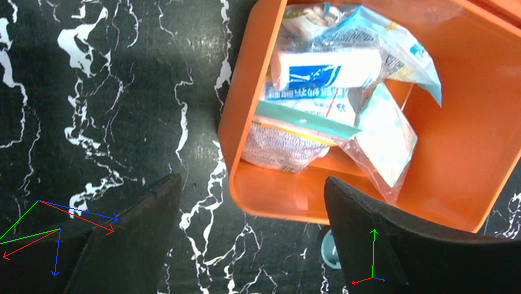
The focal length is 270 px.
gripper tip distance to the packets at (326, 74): 4 in
